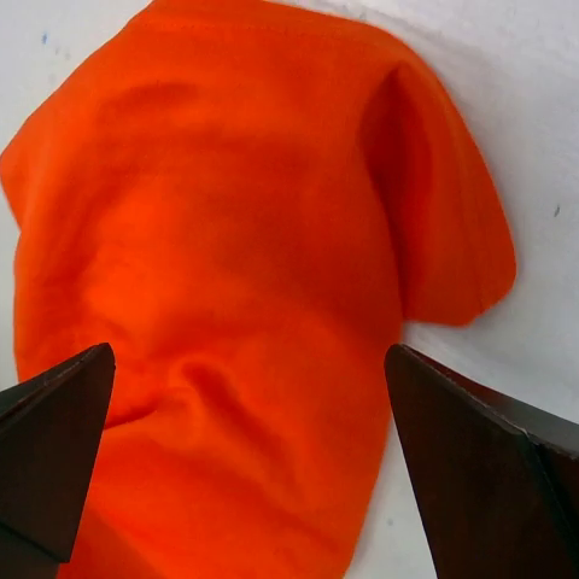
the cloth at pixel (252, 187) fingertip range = 6.5 centimetres.
